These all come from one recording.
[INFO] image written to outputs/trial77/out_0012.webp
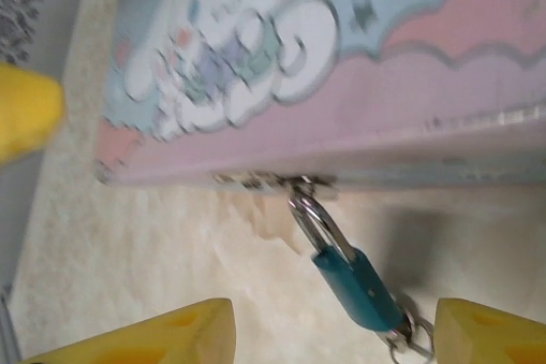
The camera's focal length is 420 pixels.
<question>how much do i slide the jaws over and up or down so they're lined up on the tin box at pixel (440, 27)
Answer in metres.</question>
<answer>right 0.014 m / up 0.064 m</answer>
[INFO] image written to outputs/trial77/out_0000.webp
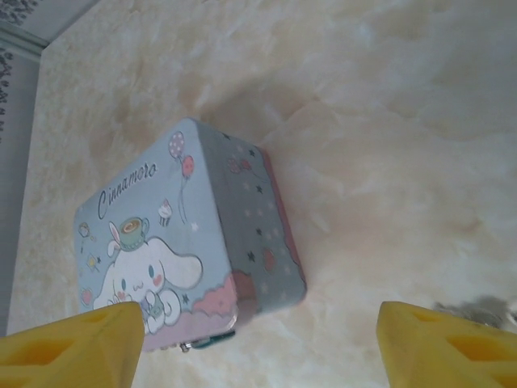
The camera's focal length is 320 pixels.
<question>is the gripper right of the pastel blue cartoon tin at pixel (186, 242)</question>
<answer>yes</answer>
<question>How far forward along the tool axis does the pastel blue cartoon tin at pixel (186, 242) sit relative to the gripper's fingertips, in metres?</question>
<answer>0.087 m</answer>
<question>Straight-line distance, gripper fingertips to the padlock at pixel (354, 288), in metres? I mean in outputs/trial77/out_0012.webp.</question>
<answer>0.032 m</answer>
